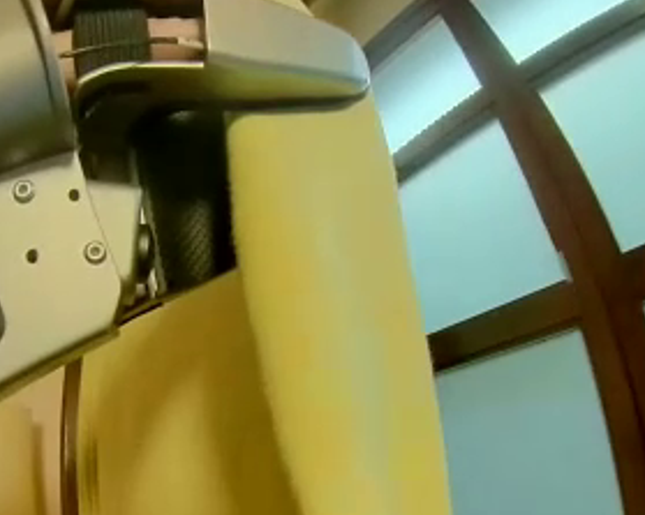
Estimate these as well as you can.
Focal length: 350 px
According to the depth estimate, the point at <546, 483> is 8 inches from the camera.
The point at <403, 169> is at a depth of 18 inches.
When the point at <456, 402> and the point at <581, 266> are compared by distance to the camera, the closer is the point at <581, 266>.
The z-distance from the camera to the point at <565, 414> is 8 inches.
